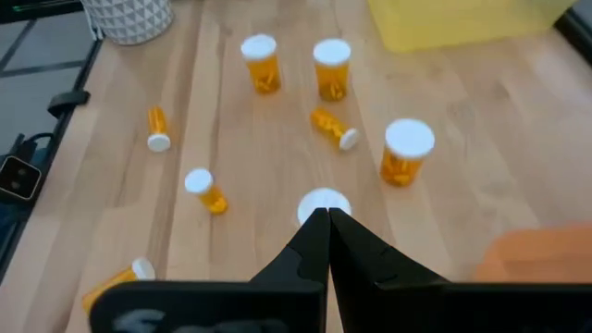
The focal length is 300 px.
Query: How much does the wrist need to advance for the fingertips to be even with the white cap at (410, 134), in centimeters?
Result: about 17.9cm
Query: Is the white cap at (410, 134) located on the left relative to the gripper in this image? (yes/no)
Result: no
